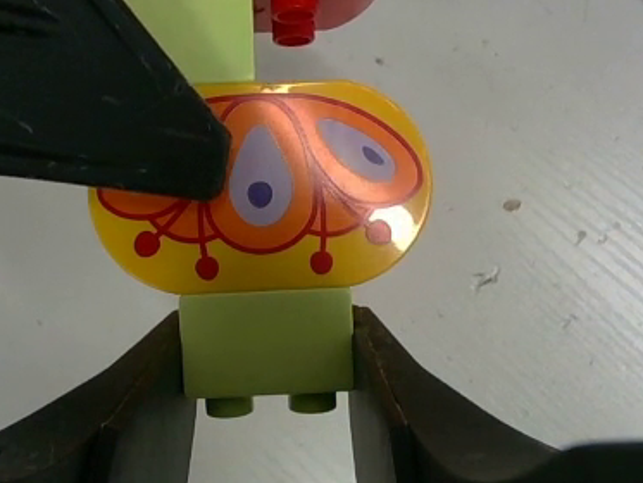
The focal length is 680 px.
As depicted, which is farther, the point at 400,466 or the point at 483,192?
the point at 483,192

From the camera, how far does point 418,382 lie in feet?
0.333

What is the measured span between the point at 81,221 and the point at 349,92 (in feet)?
0.565

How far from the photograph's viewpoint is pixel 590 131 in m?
0.232

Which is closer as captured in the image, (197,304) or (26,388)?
(197,304)

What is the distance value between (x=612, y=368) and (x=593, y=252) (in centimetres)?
3.8

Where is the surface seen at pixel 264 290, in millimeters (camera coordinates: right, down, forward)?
(-11, 9, 125)

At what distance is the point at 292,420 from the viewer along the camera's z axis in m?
0.241

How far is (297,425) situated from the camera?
0.241 meters

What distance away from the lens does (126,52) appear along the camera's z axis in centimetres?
10.2

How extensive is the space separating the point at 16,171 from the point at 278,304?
0.050 meters

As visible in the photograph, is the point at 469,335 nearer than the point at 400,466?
No

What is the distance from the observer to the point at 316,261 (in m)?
0.124

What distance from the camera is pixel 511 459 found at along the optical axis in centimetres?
7.0

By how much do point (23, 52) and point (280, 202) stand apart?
0.159 ft

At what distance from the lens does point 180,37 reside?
0.407 ft

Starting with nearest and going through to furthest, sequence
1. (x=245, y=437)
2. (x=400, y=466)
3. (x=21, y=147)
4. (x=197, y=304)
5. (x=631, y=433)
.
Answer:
(x=400, y=466) < (x=21, y=147) < (x=197, y=304) < (x=631, y=433) < (x=245, y=437)

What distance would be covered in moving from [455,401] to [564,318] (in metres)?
0.147

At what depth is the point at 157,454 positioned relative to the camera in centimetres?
10.1

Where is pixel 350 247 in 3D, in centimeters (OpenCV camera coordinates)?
(0.5, 0.1, 12.4)

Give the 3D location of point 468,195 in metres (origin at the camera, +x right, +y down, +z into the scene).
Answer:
(0.050, -0.016, 0.237)

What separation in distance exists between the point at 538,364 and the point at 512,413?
1.8 cm

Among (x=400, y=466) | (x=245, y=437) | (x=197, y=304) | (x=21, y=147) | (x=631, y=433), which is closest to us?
(x=400, y=466)
